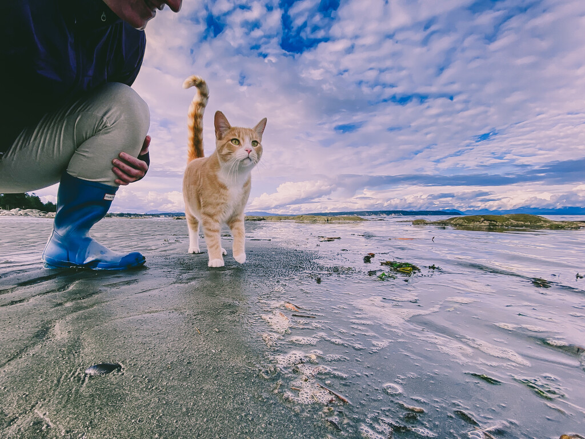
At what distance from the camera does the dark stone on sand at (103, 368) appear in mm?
377 mm
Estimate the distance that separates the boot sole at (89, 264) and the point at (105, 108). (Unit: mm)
386 mm
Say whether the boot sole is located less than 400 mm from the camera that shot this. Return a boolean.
False
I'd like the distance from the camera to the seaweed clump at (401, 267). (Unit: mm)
892 mm
